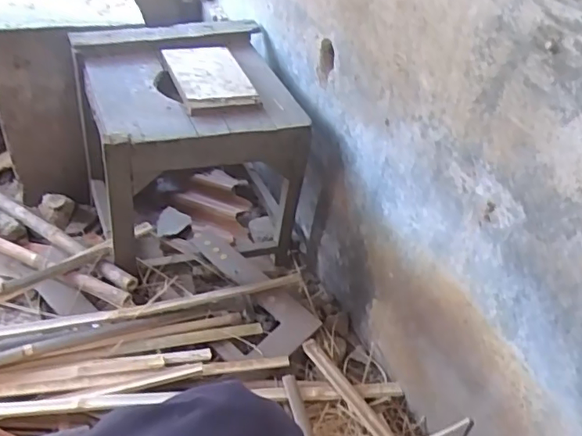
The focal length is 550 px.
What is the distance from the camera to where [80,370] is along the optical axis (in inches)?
40.53

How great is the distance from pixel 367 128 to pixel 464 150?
252 mm

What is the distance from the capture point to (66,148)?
1395 mm

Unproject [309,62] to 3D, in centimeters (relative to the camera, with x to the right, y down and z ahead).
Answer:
(4.1, -34.4, 122.7)

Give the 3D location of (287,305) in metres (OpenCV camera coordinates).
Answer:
(-0.008, 0.195, 1.230)

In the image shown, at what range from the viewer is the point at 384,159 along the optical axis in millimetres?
1026

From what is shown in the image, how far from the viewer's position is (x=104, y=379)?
1.031 metres

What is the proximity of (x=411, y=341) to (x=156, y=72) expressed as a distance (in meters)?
0.780

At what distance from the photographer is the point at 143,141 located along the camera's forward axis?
1.027 meters

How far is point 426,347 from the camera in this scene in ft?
3.369

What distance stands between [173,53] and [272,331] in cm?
66.5

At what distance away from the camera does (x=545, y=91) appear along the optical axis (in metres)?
0.683

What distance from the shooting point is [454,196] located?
34.57 inches

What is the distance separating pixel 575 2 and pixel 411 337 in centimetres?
65.4

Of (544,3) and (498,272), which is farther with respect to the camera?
(498,272)

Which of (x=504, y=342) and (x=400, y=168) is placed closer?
(x=504, y=342)

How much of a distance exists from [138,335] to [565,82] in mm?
884

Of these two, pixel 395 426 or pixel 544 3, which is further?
pixel 395 426

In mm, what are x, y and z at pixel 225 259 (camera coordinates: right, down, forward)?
(-154, 99, 1309)

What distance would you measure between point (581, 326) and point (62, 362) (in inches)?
34.43

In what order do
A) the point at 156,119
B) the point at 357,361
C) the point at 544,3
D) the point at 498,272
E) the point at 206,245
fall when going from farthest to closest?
the point at 206,245, the point at 357,361, the point at 156,119, the point at 498,272, the point at 544,3

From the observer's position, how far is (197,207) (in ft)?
4.997

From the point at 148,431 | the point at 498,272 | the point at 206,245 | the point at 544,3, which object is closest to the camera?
the point at 148,431
